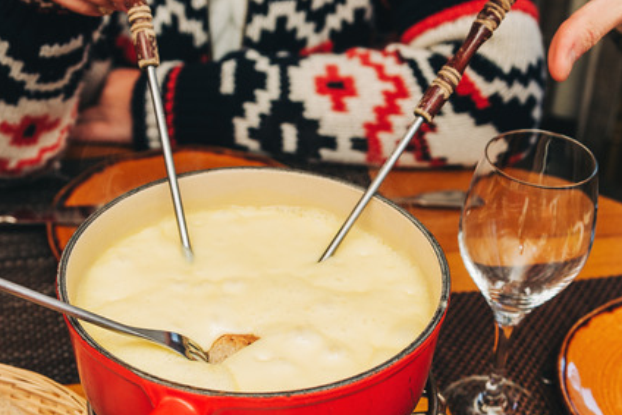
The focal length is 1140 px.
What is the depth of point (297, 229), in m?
0.734
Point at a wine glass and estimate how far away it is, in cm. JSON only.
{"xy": [520, 263], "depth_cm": 72.7}
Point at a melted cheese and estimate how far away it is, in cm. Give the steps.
Position in the image: (260, 296)
Edges: (72, 291), (433, 305)
Apparent span = √((433 − 72)² + (305 − 291)²) = 361 px
Physical span ≈ 21.1 cm
Depth = focal length × physical span / apparent span = 1140 × 21.1 / 361 = 66.6 cm
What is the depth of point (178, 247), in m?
0.712
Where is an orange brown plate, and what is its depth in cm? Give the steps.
Position in the image: (137, 176)
Edges: (55, 206), (277, 162)
Apparent span = √((277 − 55)² + (206 − 162)²) = 226 px
Physical span ≈ 19.3 cm
Depth = focal length × physical span / apparent span = 1140 × 19.3 / 226 = 97.4 cm
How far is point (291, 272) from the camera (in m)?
0.694
